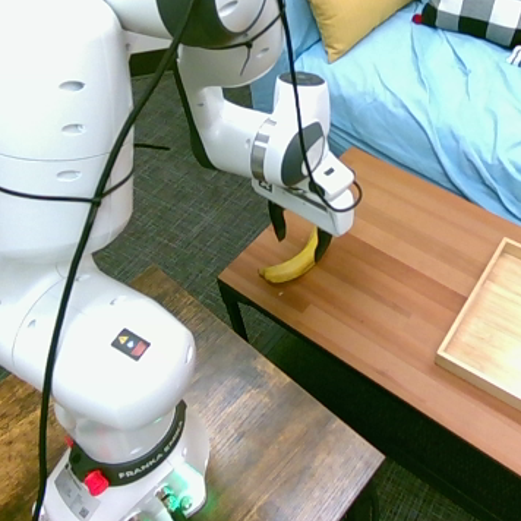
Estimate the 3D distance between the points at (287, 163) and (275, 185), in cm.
21.1
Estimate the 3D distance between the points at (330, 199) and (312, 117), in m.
0.145
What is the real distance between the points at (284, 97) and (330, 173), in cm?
15.3
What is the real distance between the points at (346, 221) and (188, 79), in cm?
36.8
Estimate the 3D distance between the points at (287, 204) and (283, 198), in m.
0.013
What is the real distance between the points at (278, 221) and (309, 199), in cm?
11.8
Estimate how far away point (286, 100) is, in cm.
83.8
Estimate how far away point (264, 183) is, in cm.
102.8
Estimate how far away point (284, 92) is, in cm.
84.5
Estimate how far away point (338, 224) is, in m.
0.953
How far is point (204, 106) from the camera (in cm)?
76.0
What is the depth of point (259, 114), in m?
0.839
